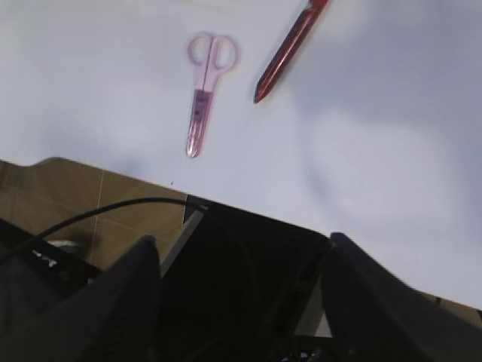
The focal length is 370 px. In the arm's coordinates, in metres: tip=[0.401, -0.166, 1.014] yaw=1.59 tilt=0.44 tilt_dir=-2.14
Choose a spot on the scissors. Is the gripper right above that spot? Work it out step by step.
Scissors: pixel (205, 90)
Spot straight below the gripper: (326, 151)
Offset right in the picture ≈ -0.118 m
Offset up in the picture ≈ 0.053 m
Picture right, in the arm's axes = (cos(yaw), sin(yaw)) = (cos(1.59), sin(1.59)) = (-0.019, 1.000)
Picture up, in the arm's axes = (-sin(yaw), cos(yaw)) = (-1.000, -0.019)
Move = offset right · picture right + offset up · picture up = -0.118 · (-0.019, 1.000) + 0.053 · (-1.000, -0.019) = (-0.051, -0.119) m
Target = tip + move = (0.401, -0.166) + (-0.051, -0.119) = (0.350, -0.285) m
Distance to move = √((-0.051)² + (-0.119)²) = 0.129 m
Lined up (within 0.02 m)? 0.129 ≥ 0.02, so no
